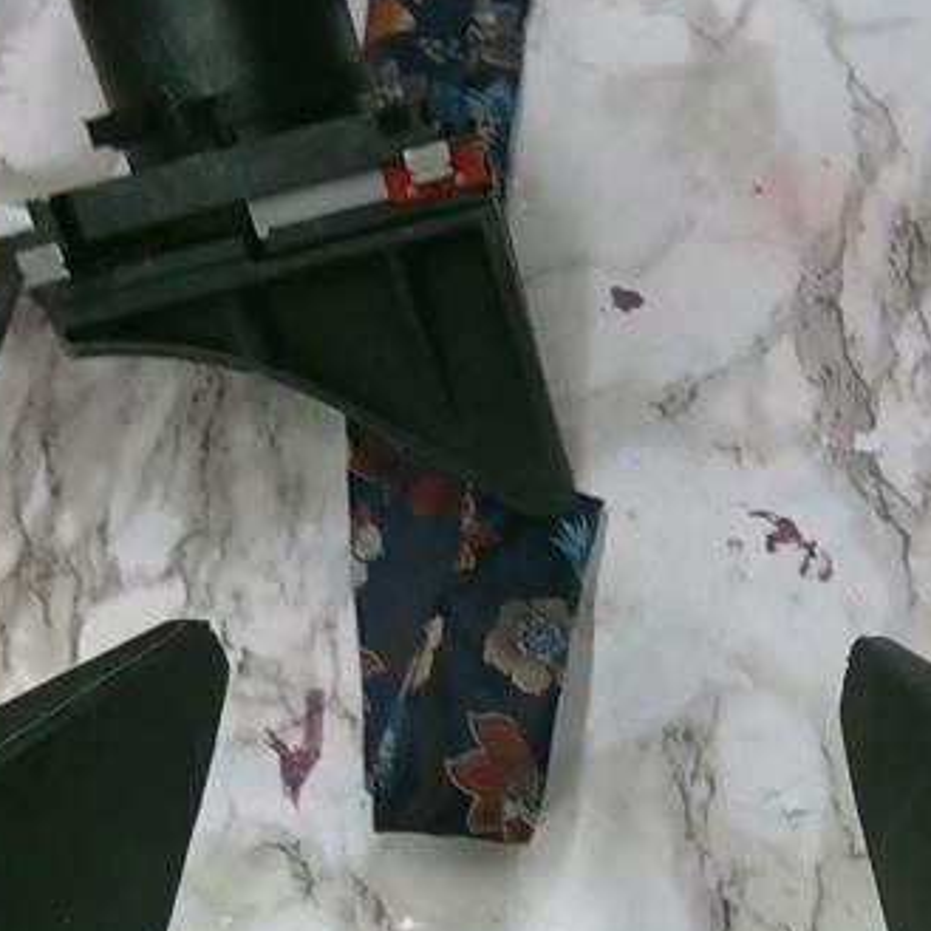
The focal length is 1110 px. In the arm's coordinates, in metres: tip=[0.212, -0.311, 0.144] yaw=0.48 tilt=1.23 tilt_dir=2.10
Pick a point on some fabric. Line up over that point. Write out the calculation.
Fabric: at (465, 584)
Going straight down, the gripper lands at: (600, 788)
Offset right in the image: about -0.030 m
Offset up in the image: about 0.046 m
Image right, in the arm's axes = (cos(yaw), sin(yaw)) = (cos(0.48), sin(0.48)) = (0.887, 0.462)
Image up, in the arm's axes = (-sin(yaw), cos(yaw)) = (-0.462, 0.887)
Move = offset right * image right + offset up * image up = -0.030 * (0.887, 0.462) + 0.046 * (-0.462, 0.887) = (-0.048, 0.027) m
Target = tip + move = (0.212, -0.311) + (-0.048, 0.027) = (0.164, -0.284) m
Distance to move = sqrt((-0.048)^2 + 0.027^2) = 0.055 m
Lined up already (within 0.02 m)? 0.055 >= 0.02, so no
